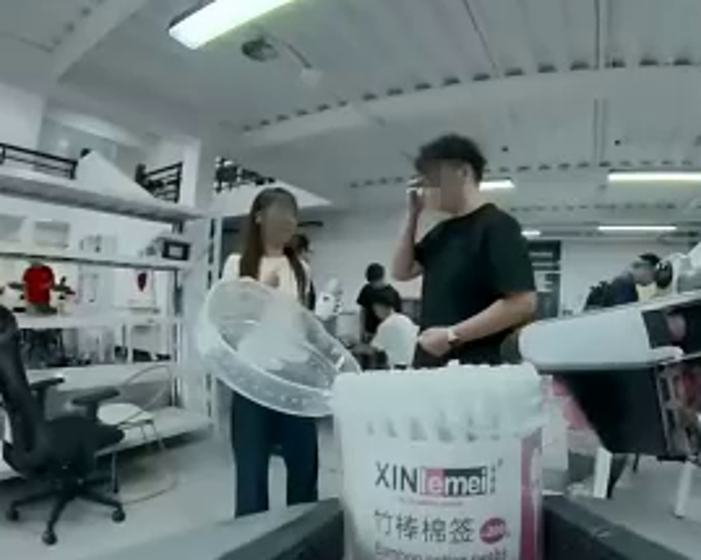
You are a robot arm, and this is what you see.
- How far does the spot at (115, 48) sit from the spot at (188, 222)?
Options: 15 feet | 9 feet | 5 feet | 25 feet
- 5 feet
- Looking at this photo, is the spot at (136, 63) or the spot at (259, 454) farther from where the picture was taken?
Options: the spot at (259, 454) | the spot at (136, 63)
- the spot at (136, 63)
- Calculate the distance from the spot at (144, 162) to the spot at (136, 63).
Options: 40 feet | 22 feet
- 22 feet
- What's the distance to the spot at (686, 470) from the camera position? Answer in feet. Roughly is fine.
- 5 feet
